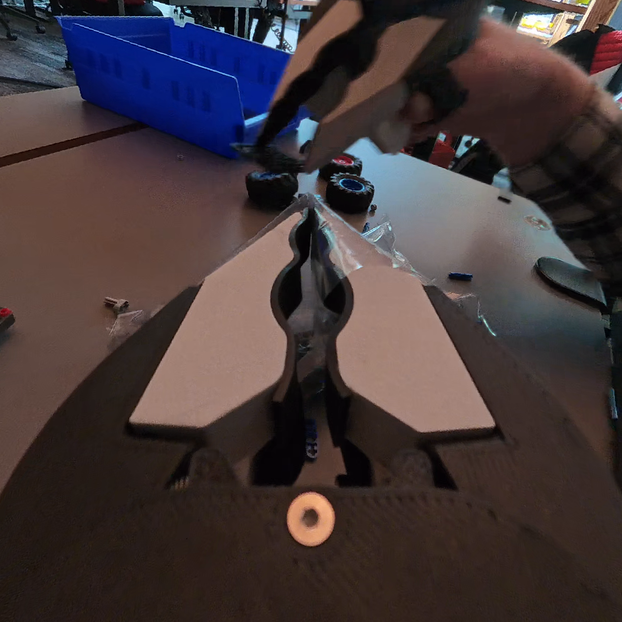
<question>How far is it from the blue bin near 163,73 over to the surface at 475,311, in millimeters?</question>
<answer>435 mm</answer>
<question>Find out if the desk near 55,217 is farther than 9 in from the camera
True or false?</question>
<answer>True</answer>
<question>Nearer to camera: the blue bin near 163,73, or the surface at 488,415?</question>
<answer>The surface at 488,415</answer>
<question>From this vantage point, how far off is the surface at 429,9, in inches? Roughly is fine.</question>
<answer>7 in</answer>
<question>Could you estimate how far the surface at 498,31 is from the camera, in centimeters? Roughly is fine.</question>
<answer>21 cm</answer>
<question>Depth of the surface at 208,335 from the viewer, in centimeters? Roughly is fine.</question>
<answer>8 cm</answer>
